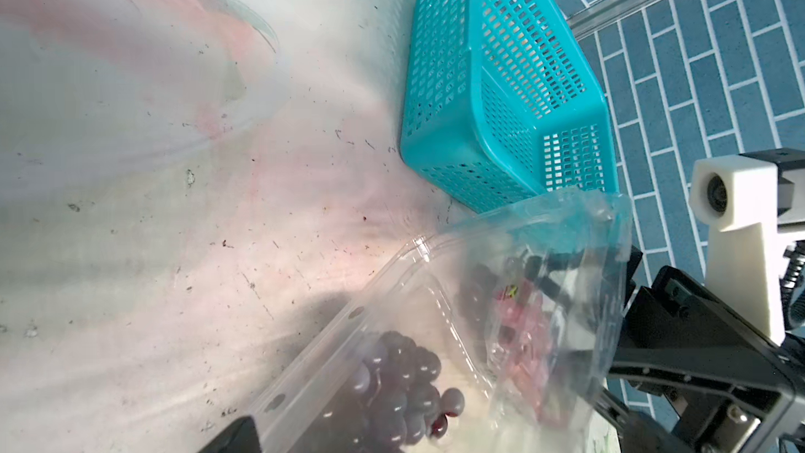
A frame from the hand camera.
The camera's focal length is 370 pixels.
Input: Is the target, the basket at (505,126), left or right of where the fingers are?
Output: right
Input: How far must you still advance to be level with the basket at (505,126)? In inches, please. Roughly is fine. Number only.
Output: 17
